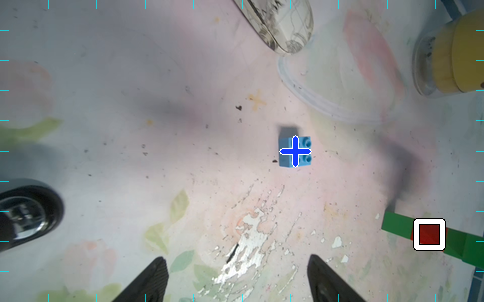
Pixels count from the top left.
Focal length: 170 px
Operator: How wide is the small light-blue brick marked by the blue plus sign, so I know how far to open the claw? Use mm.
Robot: It's about 38 mm across.
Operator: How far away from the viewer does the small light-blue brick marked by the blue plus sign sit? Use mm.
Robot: Close to 195 mm.
